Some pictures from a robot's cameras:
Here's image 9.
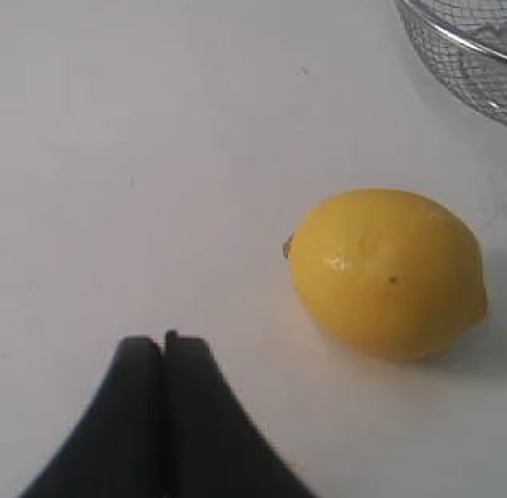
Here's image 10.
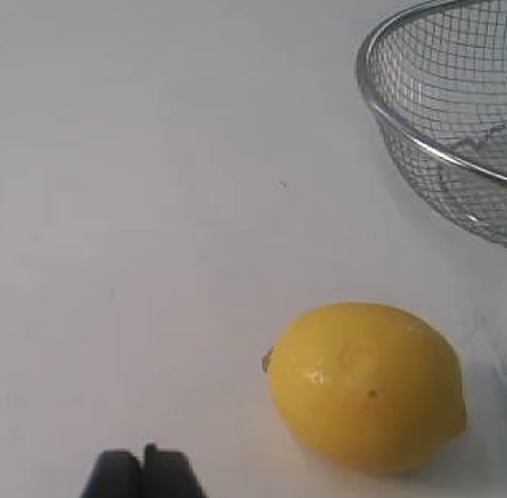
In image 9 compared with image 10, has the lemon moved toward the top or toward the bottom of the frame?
Toward the top
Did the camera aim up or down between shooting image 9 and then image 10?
Up
